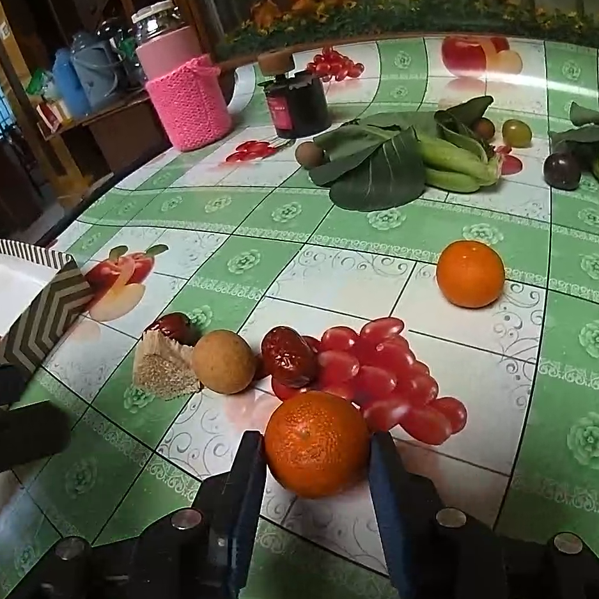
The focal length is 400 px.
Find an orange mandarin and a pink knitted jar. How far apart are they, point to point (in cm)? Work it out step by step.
Orange mandarin: at (318, 443), depth ≈ 10.6 cm
Pink knitted jar: at (188, 95), depth ≈ 35.0 cm
Offset in the image plane ≈ 32.4 cm
Depth offset = 35.0 - 10.6 = 24.4 cm
Straight-line distance = sqrt(offset in the image plane^2 + depth offset^2) = sqrt(32.4^2 + 24.4^2) = 40.6 cm
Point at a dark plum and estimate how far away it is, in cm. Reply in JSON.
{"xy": [562, 170], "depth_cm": 20.3}
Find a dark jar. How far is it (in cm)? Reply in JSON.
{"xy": [297, 105], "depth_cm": 32.0}
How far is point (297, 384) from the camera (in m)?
0.158
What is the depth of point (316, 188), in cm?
26.7
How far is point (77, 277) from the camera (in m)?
0.232
